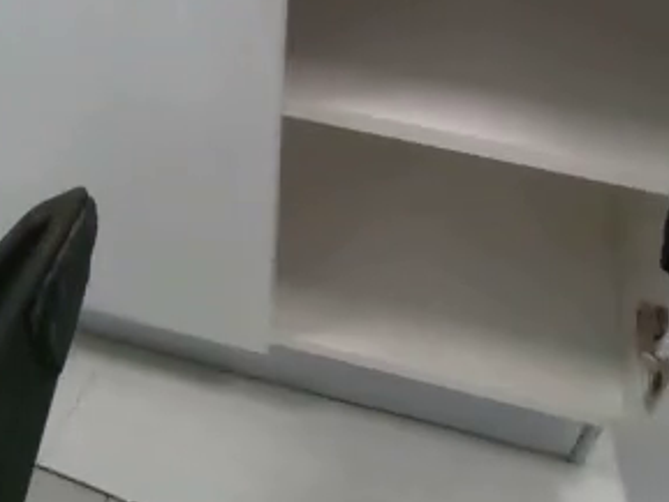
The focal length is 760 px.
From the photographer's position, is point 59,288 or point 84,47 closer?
point 59,288

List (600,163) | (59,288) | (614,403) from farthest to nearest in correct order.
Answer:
(614,403)
(600,163)
(59,288)

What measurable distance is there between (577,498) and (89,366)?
1.868 ft

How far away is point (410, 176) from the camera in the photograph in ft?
3.083

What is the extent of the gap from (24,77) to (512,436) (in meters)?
0.623

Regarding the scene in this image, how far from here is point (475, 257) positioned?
86.0 cm

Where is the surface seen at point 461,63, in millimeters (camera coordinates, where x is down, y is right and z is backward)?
(-170, 115, -682)

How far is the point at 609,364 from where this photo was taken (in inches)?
30.47

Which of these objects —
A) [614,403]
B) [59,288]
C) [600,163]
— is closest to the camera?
[59,288]

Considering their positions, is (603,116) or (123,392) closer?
(603,116)

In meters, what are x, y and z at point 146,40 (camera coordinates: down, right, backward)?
(-0.169, -0.150, -0.600)

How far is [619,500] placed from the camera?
0.809 metres

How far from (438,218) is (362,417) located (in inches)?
9.76

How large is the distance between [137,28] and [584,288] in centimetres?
54.2

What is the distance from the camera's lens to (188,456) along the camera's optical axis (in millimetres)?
827

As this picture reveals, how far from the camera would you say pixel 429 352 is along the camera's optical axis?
77.2 centimetres

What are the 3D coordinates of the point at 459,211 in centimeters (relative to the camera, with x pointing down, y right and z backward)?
(-4.7, 14.9, -90.5)

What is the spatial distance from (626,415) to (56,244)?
71.8cm

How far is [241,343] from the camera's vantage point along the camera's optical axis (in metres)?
0.802

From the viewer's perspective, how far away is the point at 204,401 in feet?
2.866

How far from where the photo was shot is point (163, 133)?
0.656 m

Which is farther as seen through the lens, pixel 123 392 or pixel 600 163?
pixel 123 392

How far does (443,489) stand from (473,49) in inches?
17.93
